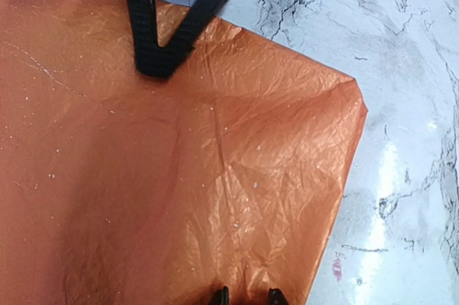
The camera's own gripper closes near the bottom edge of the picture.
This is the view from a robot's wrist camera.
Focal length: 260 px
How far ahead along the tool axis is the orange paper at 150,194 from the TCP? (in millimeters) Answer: 29
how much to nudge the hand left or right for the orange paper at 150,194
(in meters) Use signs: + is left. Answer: +0.043
